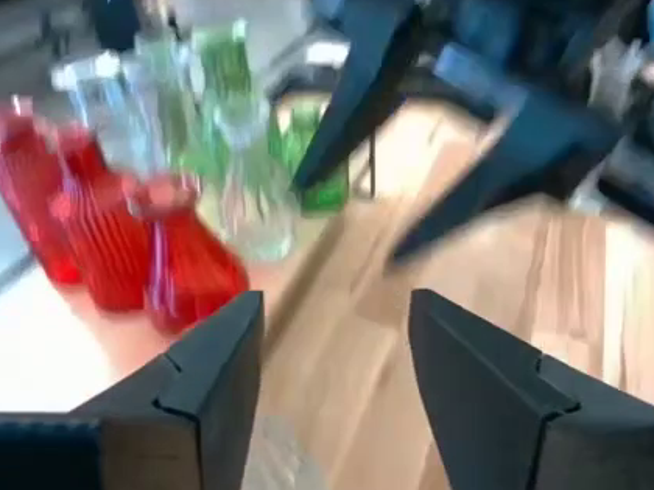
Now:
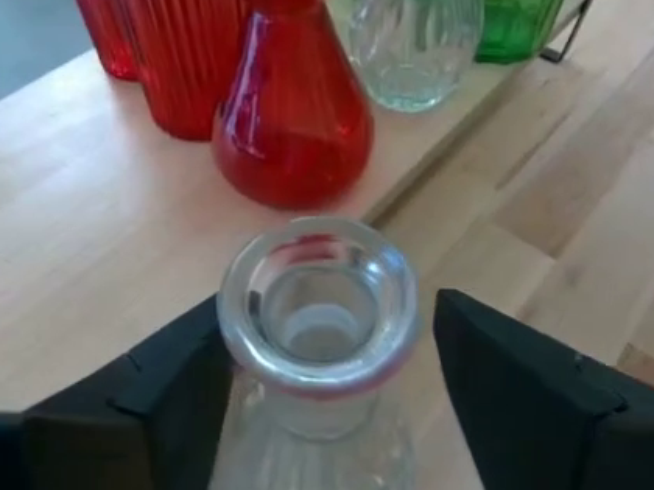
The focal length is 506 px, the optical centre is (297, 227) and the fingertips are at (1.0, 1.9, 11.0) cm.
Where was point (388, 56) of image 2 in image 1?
[246, 231]
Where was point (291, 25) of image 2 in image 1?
[180, 230]
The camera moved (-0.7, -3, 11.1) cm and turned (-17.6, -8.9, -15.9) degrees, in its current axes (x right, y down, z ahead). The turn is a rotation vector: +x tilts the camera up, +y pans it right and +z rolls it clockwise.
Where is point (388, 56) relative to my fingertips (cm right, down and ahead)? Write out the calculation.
In image 1: (246, 231)
Lens distortion: small
Without the rotation = (246, 231) rotated by (17.6, 8.9, 15.9) degrees = (347, 69)
Shift in x = 347 - 388 = -41 px
Pixels from centre = 347 - 297 = 50 px
Depth = (focal length * move right - pixels from centre * move ahead) / shift = (506 * (-0.7) - 50 * 11.1) / (-41) = (-354.2 - 555) / (-41) = -909.2 / (-41) = 22.2 cm
Right of the camera = (x - centre x) * depth / focal length = (388 - 297) * 22.2 / 506 = 4.0 cm
Down from the camera = (y - centre y) * depth / focal length = (56 - 227) * 22.2 / 506 = -7.5 cm
Offset = (right, down, depth) - fingertips = (4.0, -7.5, 22.2) - (1.0, 1.9, 11.0) = (3.0, -9.4, 11.2) cm
Between the fingers? no
